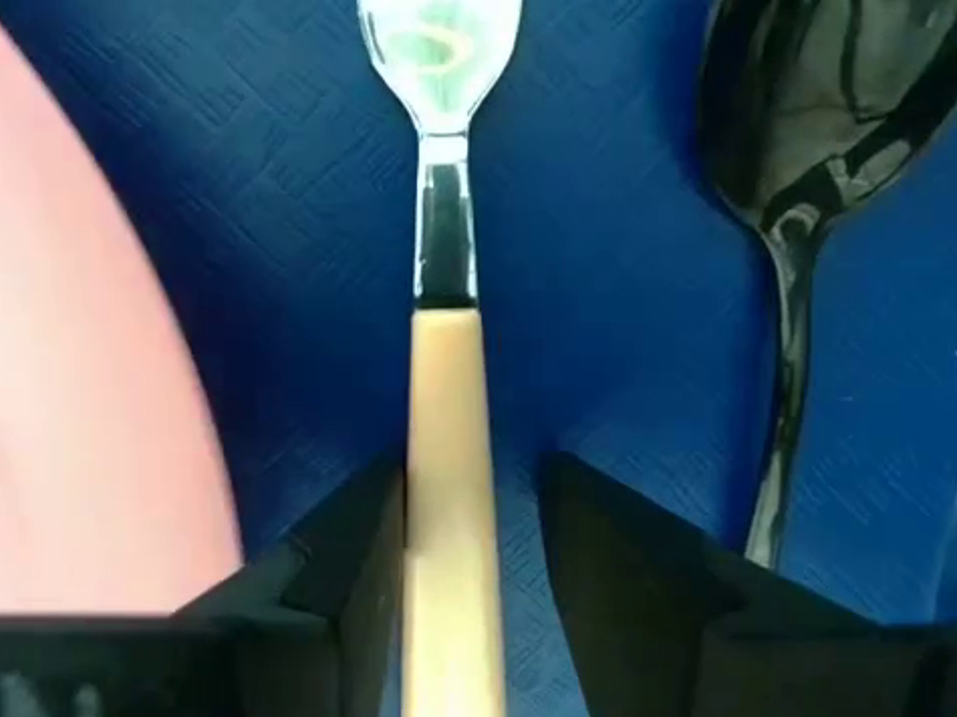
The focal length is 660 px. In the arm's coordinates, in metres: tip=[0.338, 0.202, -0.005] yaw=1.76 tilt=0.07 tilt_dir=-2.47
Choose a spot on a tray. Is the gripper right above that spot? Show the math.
Tray: pixel (619, 303)
Where the gripper would land: (479, 473)
Error right in the picture ≈ 0.021 m
Error up in the picture ≈ 0.030 m
Picture right, in the arm's axes = (cos(yaw), sin(yaw)) = (cos(1.76), sin(1.76)) = (-0.188, 0.982)
Picture up, in the arm's axes = (-sin(yaw), cos(yaw)) = (-0.982, -0.188)
Move = error right * picture right + error up * picture up = 0.021 * (-0.188, 0.982) + 0.030 * (-0.982, -0.188) = (-0.033, 0.015) m
Target = tip + move = (0.338, 0.202) + (-0.033, 0.015) = (0.305, 0.217) m
Distance to move = sqrt((-0.033)^2 + 0.015^2) = 0.036 m
Lined up (within 0.02 m)? 0.036 >= 0.02, so no
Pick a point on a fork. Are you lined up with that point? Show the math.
Fork: pixel (448, 321)
Where the gripper would land: (479, 473)
Error right in the picture ≈ -0.005 m
Error up in the picture ≈ 0.028 m
Picture right, in the arm's axes = (cos(yaw), sin(yaw)) = (cos(1.76), sin(1.76)) = (-0.188, 0.982)
Picture up, in the arm's axes = (-sin(yaw), cos(yaw)) = (-0.982, -0.188)
Move = error right * picture right + error up * picture up = -0.005 * (-0.188, 0.982) + 0.028 * (-0.982, -0.188) = (-0.027, -0.010) m
Target = tip + move = (0.338, 0.202) + (-0.027, -0.010) = (0.311, 0.192) m
Distance to move = sqrt((-0.027)^2 + (-0.010)^2) = 0.029 m
Lined up (within 0.02 m)? 0.029 >= 0.02, so no
